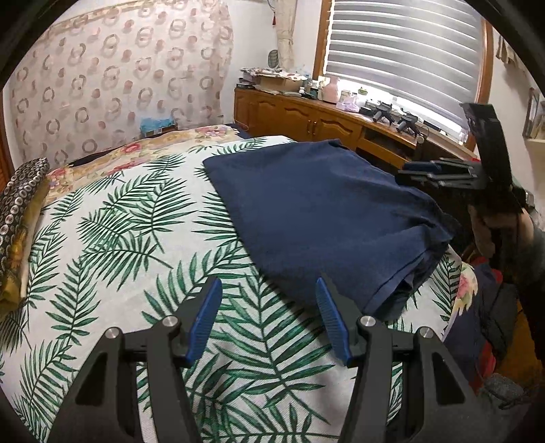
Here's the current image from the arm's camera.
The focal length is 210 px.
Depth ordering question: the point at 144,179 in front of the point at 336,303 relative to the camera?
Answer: No.
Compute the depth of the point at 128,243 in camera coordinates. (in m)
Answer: 0.200
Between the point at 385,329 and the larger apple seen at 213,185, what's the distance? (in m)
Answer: Not visible.
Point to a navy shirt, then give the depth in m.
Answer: 326,211, 0.244 meters
